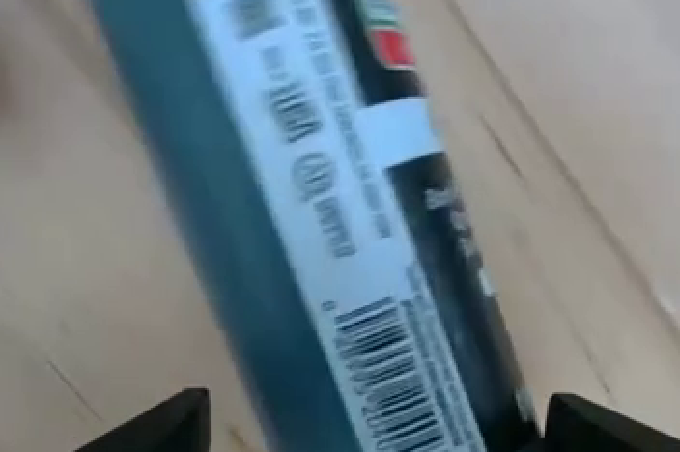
Would the gripper have to move left or right to meet the dark bottle?
left
Would you say the end effector should go up or down, in its camera view, to point directly at the dark bottle?
up
